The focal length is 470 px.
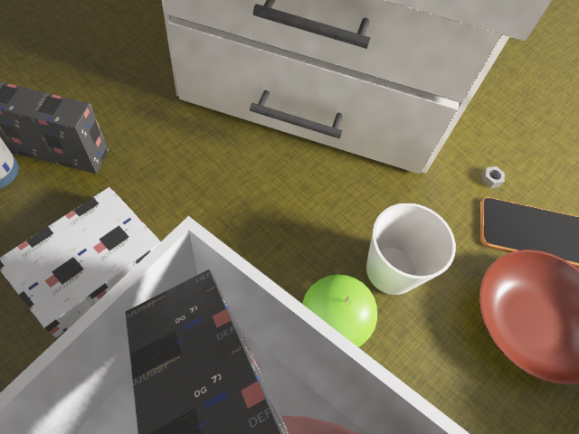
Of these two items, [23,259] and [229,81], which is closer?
[23,259]

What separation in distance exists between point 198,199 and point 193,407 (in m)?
0.38

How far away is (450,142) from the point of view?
0.69 m

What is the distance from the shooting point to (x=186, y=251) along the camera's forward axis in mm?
414

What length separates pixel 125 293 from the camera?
14.25 inches

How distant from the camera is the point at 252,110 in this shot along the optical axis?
583mm

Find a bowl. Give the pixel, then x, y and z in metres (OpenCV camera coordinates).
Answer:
(535, 313), at (0.292, 0.115, 0.564)

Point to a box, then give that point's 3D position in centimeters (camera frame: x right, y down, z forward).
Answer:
(77, 259), at (-22.8, 4.6, 50.8)

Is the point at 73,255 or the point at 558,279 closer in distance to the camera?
the point at 73,255

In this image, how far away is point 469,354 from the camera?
53.5 centimetres

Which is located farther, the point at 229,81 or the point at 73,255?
the point at 229,81

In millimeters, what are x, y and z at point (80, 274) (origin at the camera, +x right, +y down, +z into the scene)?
(-221, 61, 501)

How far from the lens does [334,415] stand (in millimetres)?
488

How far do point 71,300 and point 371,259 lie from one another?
320 mm

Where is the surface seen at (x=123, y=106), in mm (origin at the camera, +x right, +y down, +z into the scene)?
(-232, -155, 660)

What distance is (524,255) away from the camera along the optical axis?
1.873 ft

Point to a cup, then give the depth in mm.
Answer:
[408,248], 577 mm

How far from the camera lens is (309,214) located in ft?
1.98

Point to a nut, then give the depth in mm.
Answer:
(496, 174), 658 mm

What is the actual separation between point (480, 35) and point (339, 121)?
18.9 cm

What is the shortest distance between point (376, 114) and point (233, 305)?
28.7 centimetres
